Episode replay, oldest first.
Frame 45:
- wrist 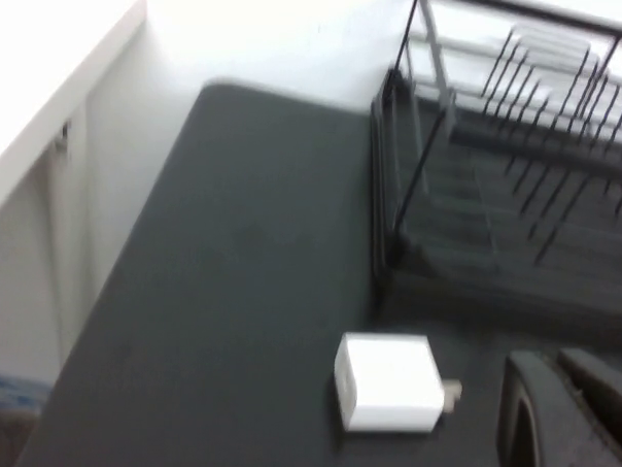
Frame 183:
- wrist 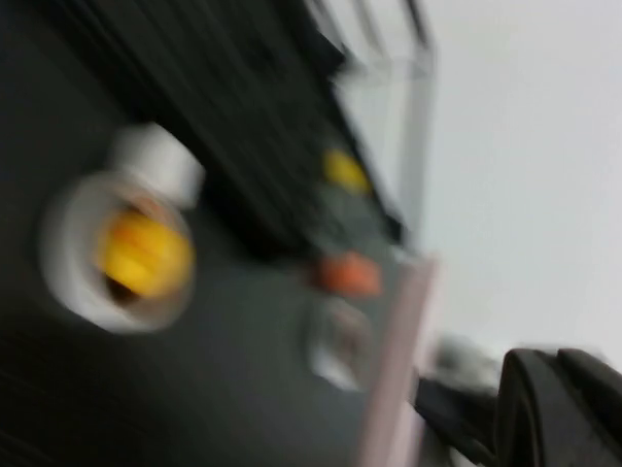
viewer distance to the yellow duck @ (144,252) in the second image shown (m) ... 0.408
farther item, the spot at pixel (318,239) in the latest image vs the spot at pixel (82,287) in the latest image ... spot at pixel (318,239) in the latest image
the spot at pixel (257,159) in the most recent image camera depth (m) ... 0.590
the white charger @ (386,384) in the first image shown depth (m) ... 0.353
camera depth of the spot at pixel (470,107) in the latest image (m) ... 0.796
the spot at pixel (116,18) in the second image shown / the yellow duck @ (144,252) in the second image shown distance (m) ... 0.155
